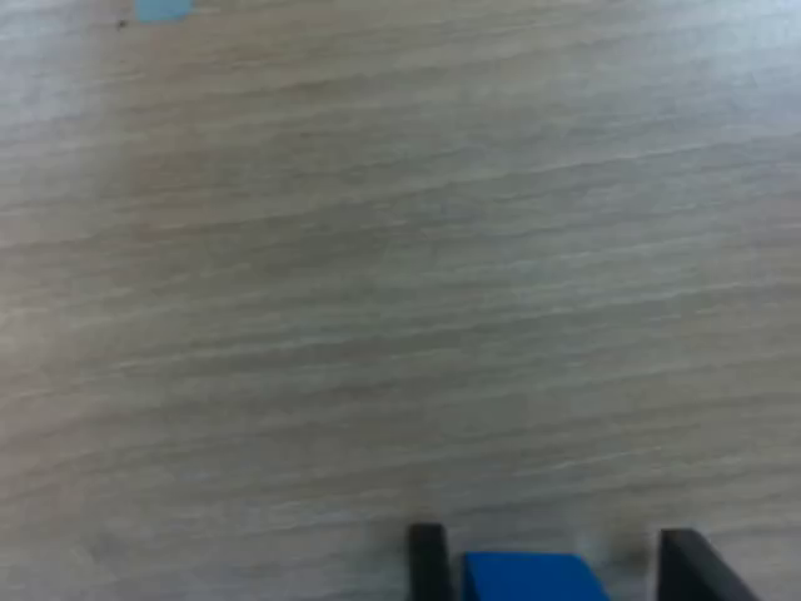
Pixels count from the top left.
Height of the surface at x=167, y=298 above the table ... 0 in
